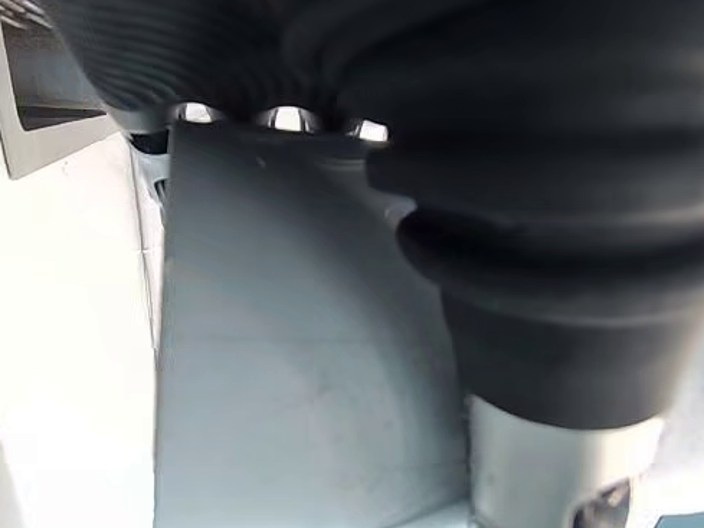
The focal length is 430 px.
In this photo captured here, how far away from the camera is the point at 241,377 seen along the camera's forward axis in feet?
0.227

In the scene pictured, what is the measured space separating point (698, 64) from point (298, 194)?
0.183ft

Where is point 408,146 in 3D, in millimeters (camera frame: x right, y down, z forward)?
(8, -17, 63)

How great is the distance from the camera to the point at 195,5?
6.5 centimetres

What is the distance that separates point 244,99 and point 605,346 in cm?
7.4

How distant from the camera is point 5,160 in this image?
29.4 centimetres

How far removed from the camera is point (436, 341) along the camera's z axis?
3.05 inches

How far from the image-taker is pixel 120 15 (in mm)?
66

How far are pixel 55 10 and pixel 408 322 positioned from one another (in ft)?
0.248

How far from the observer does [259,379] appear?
0.070 metres

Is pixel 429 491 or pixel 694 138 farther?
pixel 429 491

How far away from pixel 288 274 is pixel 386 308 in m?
0.018

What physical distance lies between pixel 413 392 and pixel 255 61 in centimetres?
6.4

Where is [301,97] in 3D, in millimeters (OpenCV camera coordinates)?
(-10, -33, 85)

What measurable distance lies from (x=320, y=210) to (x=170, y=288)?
1.14 inches

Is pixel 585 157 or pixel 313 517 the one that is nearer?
pixel 585 157

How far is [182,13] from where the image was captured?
67mm

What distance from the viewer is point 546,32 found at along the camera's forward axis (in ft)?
0.151

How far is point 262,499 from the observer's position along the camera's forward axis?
7.2 centimetres

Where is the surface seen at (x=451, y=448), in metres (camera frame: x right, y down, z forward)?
(0.018, 0.033, 0.079)

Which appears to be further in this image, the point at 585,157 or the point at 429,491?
the point at 429,491
